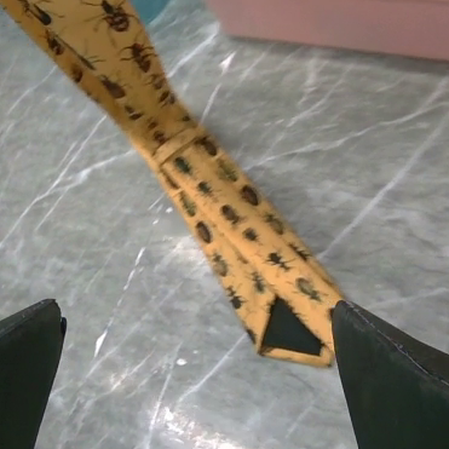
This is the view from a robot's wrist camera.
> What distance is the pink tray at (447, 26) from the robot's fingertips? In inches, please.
12.5 inches
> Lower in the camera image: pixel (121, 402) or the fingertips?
pixel (121, 402)
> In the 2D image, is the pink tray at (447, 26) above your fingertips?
yes
